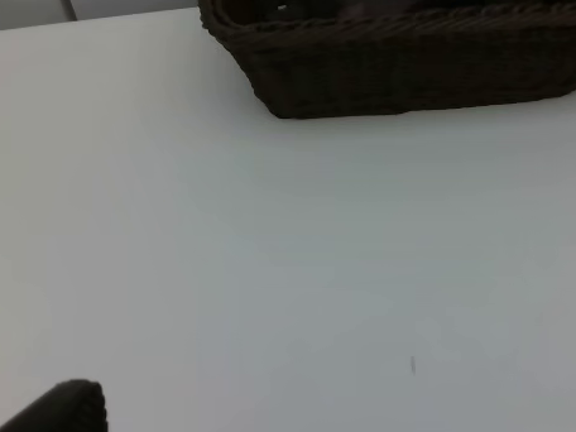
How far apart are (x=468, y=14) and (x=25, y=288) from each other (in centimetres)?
32.4

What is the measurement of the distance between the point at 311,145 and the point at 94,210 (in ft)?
0.513

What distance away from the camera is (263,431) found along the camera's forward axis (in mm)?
412

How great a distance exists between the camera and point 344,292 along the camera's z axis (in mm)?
468

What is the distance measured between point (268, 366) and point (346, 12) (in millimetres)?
301

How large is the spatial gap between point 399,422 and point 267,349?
0.088 metres

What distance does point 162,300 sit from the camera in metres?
0.475

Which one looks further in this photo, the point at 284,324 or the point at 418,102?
the point at 418,102

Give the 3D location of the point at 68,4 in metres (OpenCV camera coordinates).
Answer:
(-0.210, -0.204, 0.763)

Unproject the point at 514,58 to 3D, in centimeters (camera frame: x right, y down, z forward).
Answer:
(15.5, -10.7, 51.6)

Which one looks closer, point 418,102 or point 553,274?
point 553,274

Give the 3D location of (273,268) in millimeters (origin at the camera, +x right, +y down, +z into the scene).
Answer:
(-9, 33, 485)

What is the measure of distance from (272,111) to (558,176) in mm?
211

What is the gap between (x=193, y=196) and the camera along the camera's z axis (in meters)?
0.530

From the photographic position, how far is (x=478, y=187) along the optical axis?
0.518 m

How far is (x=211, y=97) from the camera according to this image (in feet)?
1.957

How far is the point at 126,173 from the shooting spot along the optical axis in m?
0.549

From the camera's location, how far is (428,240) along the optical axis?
490 millimetres

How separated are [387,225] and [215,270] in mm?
115

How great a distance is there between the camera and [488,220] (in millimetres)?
498

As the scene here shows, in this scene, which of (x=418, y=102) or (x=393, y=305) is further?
(x=418, y=102)
